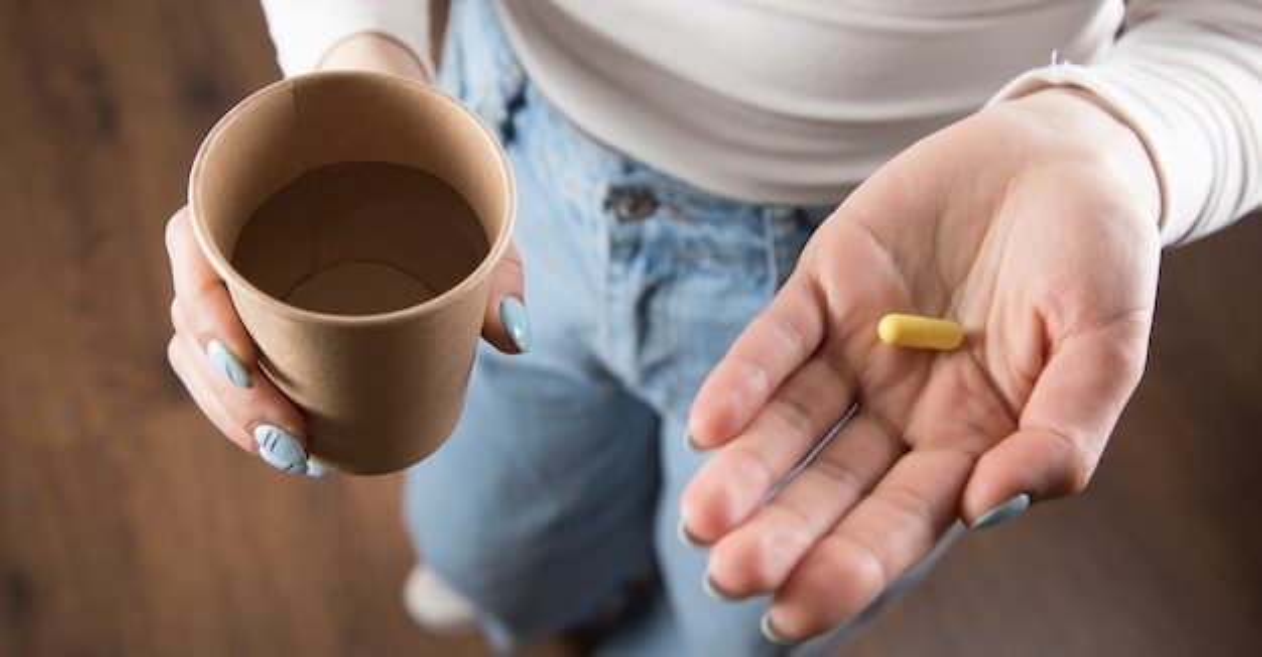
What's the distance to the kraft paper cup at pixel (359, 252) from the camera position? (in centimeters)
The depth is 50.7 cm.
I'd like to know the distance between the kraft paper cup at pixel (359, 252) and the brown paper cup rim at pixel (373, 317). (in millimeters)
Best guess: 75 mm.
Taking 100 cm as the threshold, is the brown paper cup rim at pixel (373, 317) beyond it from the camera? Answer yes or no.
No
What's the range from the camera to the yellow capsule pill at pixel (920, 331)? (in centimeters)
Looks like 51.0 cm.
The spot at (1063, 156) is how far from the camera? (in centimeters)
Depth: 51.4 cm.
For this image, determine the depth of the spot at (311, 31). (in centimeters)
I'd estimate 53.3 cm.
